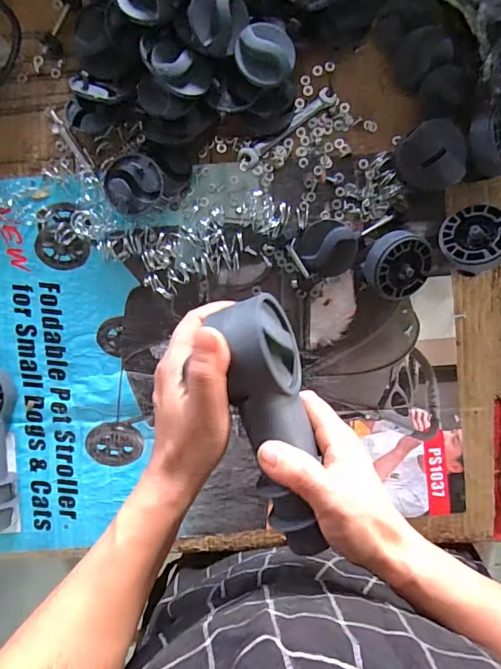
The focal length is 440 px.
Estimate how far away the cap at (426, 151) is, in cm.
43.1
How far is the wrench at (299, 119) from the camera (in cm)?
45.7
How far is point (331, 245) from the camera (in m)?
0.433
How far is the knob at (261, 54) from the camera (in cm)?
41.4
